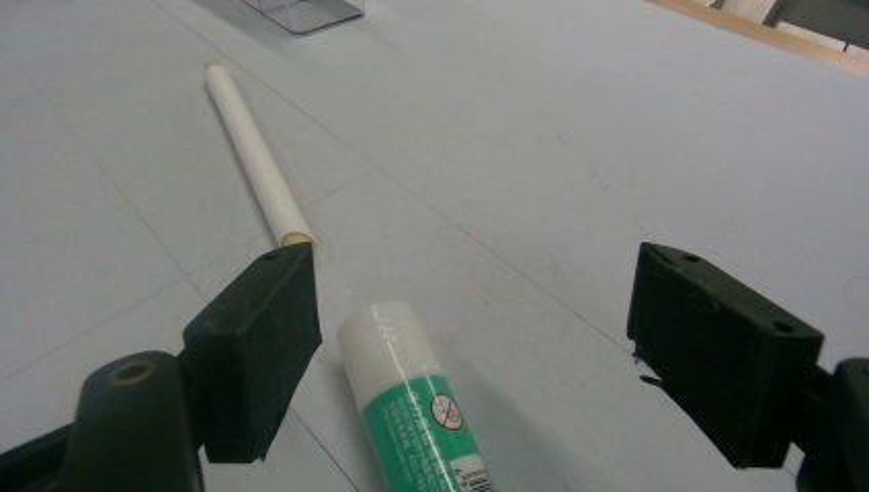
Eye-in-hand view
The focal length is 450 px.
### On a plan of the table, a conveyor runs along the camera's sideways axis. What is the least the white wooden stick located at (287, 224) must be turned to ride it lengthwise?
60°

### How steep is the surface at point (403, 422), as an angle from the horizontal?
20°

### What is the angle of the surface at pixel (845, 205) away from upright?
90°

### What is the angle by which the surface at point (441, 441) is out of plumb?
85°

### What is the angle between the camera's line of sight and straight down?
40°

